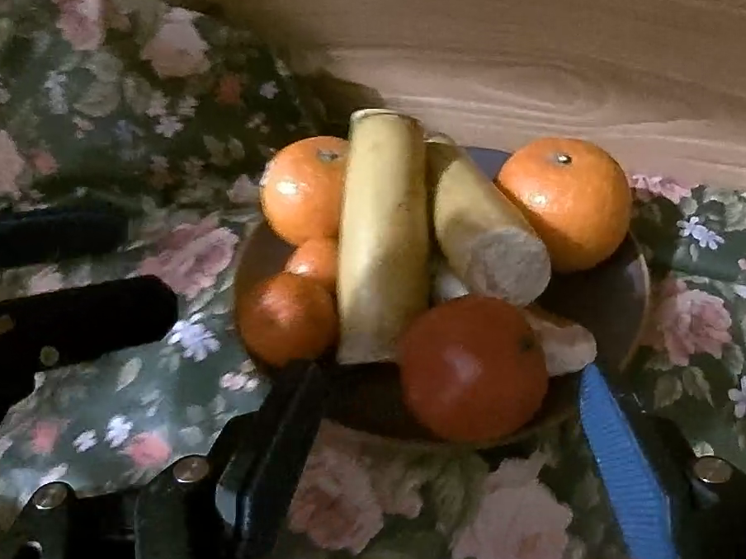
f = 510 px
which direction in depth does the dark red fruit at [474, 368] travel to get to the dark round plate at [619, 293]: farther from the camera or closer to it? Farther
In the picture, is the dark round plate at [619, 293] further left or further right than the dark red fruit at [474, 368]? Right
Looking at this image, is the dark red fruit at [474, 368] narrow enough for a gripper whose fingers open to 30 mm? True or false? False
